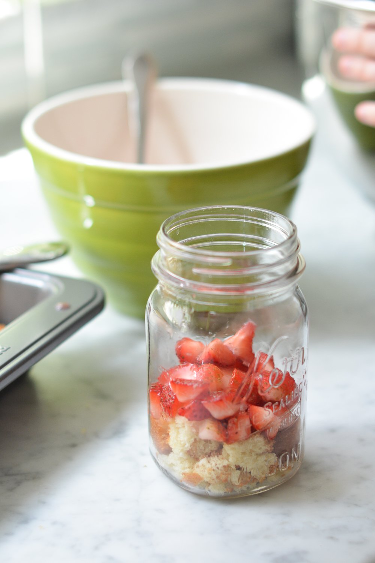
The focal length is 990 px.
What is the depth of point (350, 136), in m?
0.703
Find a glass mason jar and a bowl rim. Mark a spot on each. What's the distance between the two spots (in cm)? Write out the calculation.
Glass mason jar: at (227, 350), depth ~ 51.3 cm
Bowl rim: at (167, 86), depth ~ 76.8 cm
Difference across the image ~ 19.1 cm
Depth difference = 76.8 - 51.3 = 25.5 cm
Straight-line distance = sqrt(difference across the image**2 + depth difference**2) = sqrt(19.1**2 + 25.5**2) = 31.9 cm
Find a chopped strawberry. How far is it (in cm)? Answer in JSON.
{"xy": [242, 343], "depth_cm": 51.5}
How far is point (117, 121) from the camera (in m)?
0.761
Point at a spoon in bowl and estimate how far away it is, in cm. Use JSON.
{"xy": [142, 90], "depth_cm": 74.2}
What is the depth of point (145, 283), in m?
0.641
